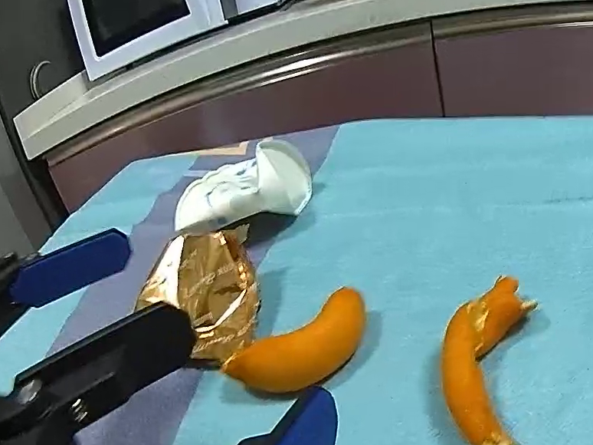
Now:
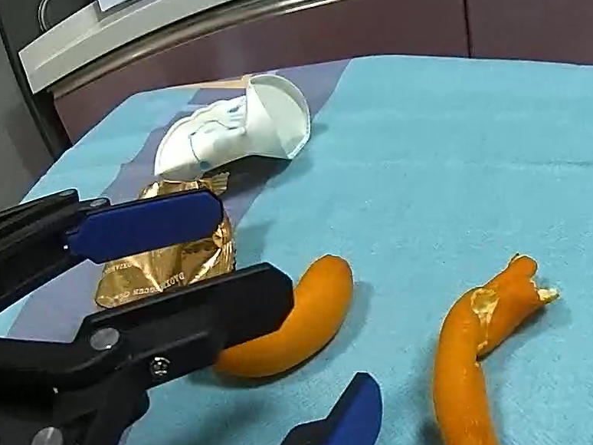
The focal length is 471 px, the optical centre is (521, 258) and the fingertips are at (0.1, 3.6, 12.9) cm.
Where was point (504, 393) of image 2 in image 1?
[500, 384]
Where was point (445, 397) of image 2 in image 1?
[452, 385]
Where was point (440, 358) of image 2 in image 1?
[445, 360]
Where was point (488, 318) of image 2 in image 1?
[482, 326]
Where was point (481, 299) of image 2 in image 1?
[475, 312]
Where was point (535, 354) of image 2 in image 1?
[524, 353]
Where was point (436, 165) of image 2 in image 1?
[426, 211]
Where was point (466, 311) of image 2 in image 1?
[463, 322]
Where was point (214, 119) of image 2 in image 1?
[225, 180]
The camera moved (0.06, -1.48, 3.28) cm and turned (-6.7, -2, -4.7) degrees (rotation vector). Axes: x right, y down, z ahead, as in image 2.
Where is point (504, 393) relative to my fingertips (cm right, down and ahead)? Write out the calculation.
In image 1: (500, 384)
Lens distortion: small
Corrected for the turn = (500, 384) rotated by (6.7, 2, 4.7) degrees = (509, 325)
Disparity in y = 325 - 393 = -68 px
Pixels from centre = 325 - 258 = 67 px
Depth = (focal length × move down - pixels from centre × move ahead) / disparity = (471 × (-1.48) - 67 × 3.28) / (-68) = (-697.08 - 219.76) / (-68) = -916.84 / (-68) = 13.5 cm
Right of the camera = (x - centre x) × depth / focal length = (504 - 521) × 13.5 / 471 = -0.5 cm
Down from the camera = (y - centre y) × depth / focal length = (393 - 258) × 13.5 / 471 = 3.9 cm
Offset = (right, down, depth) - fingertips = (-0.5, 3.9, 13.5) - (0.1, 3.6, 12.9) = (-0.6, 0.3, 0.6) cm
Would the fingertips close on that exact spot? yes
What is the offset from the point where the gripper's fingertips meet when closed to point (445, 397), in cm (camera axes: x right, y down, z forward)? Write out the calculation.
In image 1: (452, 385)
Lens distortion: small
Corrected for the turn = (452, 385) rotated by (6.7, 2, 4.7) degrees = (462, 322)
Disparity in y = 322 - 397 = -75 px
Pixels from centre = 322 - 258 = 64 px
Depth = (focal length × move down - pixels from centre × move ahead) / disparity = (471 × (-1.48) - 64 × 3.28) / (-75) = (-697.08 - 209.92) / (-75) = -907 / (-75) = 12.1 cm
Right of the camera = (x - centre x) × depth / focal length = (445 - 521) × 12.1 / 471 = -2.0 cm
Down from the camera = (y - centre y) × depth / focal length = (397 - 258) × 12.1 / 471 = 3.6 cm
Offset = (right, down, depth) - fingertips = (-2.0, 3.6, 12.1) - (0.1, 3.6, 12.9) = (-2.1, 0.0, -0.8) cm
Would the fingertips close on that exact spot? maybe
